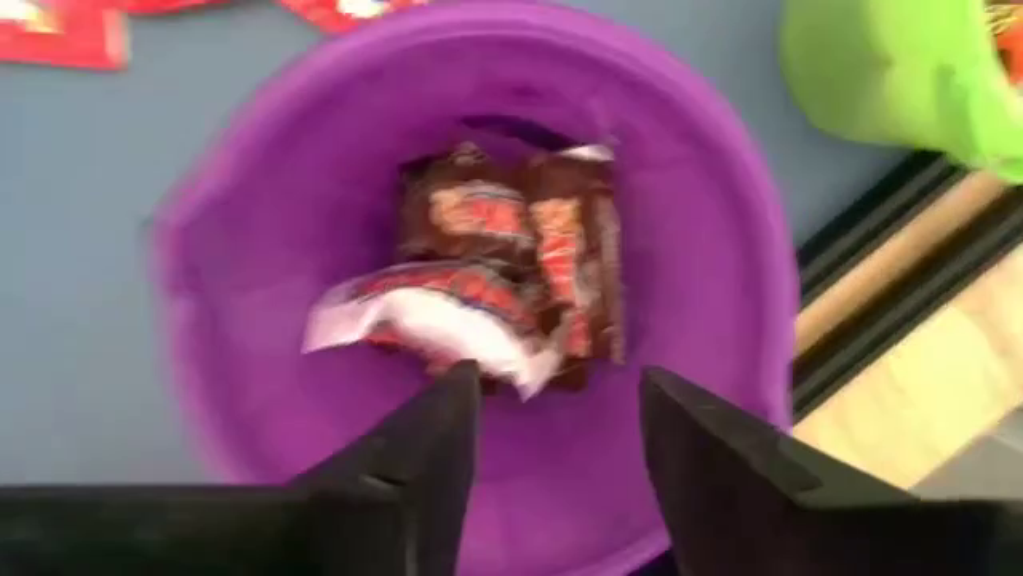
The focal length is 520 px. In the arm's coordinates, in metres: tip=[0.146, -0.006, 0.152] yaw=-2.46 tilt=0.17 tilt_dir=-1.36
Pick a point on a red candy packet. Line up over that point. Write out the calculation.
Red candy packet: at (61, 32)
Where the gripper would land: (512, 265)
Gap right in the image ≈ -0.192 m
Gap up in the image ≈ 0.103 m
Image right, in the arm's axes = (cos(yaw), sin(yaw)) = (cos(-2.46), sin(-2.46)) = (-0.777, -0.630)
Image up, in the arm's axes = (-sin(yaw), cos(yaw)) = (0.630, -0.777)
Move = gap right * image right + gap up * image up = -0.192 * (-0.777, -0.630) + 0.103 * (0.630, -0.777) = (0.214, 0.041) m
Goal = tip + move = (0.146, -0.006) + (0.214, 0.041) = (0.360, 0.035) m
Distance to move = sqrt(0.214^2 + 0.041^2) = 0.218 m
Lined up before moving (within 0.02 m)? 0.218 >= 0.02, so no
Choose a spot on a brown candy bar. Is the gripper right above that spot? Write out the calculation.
Brown candy bar: at (464, 208)
Where the gripper would land: (512, 265)
Gap right in the image ≈ -0.021 m
Gap up in the image ≈ 0.033 m
Image right, in the arm's axes = (cos(yaw), sin(yaw)) = (cos(-2.46), sin(-2.46)) = (-0.777, -0.630)
Image up, in the arm's axes = (-sin(yaw), cos(yaw)) = (0.630, -0.777)
Move = gap right * image right + gap up * image up = -0.021 * (-0.777, -0.630) + 0.033 * (0.630, -0.777) = (0.037, -0.012) m
Goal = tip + move = (0.146, -0.006) + (0.037, -0.012) = (0.183, -0.018) m
Distance to move = sqrt(0.037^2 + (-0.012)^2) = 0.039 m
Lined up (within 0.02 m)? 0.039 >= 0.02, so no
